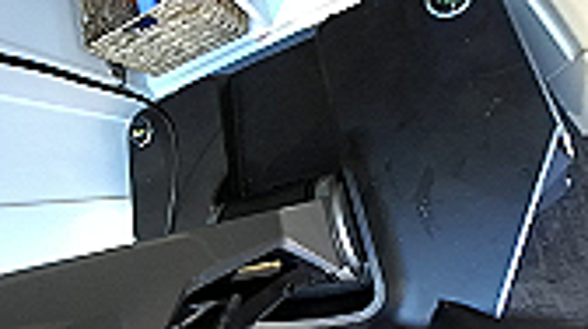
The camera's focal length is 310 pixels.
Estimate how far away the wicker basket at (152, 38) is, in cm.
66.9
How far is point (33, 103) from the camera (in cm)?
55.7
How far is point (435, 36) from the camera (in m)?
0.39
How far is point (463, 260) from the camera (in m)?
0.34
